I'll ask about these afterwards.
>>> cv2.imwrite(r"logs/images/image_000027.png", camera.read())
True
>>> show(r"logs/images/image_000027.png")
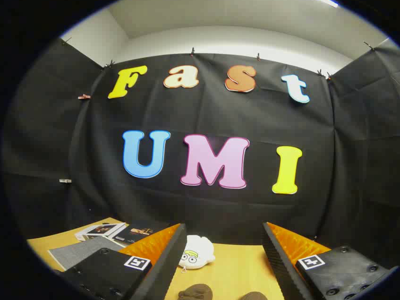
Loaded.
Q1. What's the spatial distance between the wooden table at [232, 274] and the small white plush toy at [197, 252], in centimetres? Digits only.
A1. 16.2

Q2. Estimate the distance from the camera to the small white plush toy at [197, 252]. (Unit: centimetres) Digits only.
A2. 42.8

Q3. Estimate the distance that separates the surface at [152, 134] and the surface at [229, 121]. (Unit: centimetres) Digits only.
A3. 44.9

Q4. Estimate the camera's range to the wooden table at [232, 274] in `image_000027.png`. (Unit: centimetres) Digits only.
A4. 36.4

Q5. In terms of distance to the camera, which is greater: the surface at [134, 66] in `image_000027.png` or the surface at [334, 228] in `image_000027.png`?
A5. surface at [134, 66] in `image_000027.png`

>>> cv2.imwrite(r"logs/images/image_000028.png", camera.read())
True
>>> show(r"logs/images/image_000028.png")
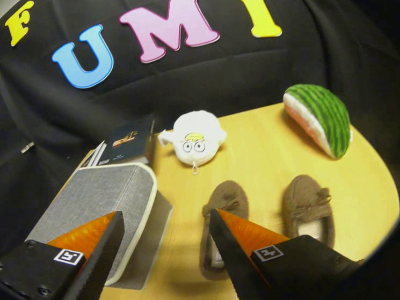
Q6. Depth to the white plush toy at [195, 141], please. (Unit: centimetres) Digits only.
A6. 47.1

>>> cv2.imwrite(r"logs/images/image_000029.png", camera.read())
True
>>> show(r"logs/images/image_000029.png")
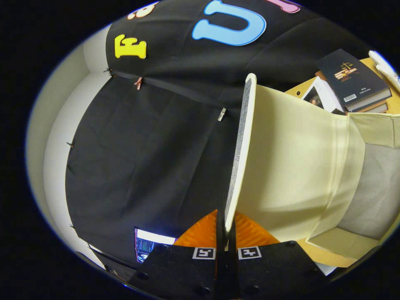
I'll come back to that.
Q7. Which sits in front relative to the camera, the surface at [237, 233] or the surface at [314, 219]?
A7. surface at [237, 233]

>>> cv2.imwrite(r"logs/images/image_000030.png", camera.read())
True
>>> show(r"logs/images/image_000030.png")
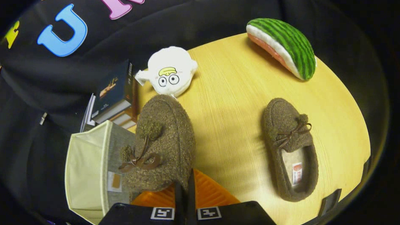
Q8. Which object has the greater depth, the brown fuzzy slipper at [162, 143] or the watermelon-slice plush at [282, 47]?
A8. watermelon-slice plush

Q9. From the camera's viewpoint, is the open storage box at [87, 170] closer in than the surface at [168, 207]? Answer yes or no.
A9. No

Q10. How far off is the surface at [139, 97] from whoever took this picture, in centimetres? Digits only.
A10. 49.4

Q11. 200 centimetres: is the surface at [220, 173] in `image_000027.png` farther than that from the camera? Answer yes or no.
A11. No

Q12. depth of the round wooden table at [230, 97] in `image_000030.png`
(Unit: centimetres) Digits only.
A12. 36.7

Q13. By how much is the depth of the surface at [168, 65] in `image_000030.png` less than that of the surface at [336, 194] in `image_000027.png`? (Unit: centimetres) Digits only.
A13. 26.9

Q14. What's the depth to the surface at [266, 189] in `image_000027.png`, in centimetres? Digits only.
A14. 76.4

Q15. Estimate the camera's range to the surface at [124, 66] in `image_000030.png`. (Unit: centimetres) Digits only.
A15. 45.4

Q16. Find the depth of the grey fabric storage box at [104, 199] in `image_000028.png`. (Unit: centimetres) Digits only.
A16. 24.2

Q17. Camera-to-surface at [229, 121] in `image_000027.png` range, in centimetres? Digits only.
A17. 83.8

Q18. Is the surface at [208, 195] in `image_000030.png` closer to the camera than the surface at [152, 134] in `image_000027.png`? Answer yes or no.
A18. Yes

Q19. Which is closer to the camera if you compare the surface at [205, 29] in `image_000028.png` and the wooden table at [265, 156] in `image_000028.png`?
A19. wooden table at [265, 156] in `image_000028.png`

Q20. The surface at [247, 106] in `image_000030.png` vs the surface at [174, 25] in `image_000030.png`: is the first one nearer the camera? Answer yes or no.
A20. Yes

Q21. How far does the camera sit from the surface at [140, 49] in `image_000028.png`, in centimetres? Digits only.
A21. 59.1

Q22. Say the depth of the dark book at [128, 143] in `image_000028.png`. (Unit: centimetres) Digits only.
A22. 50.2

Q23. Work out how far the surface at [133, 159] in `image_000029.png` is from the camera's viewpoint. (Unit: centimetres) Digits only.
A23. 77.8

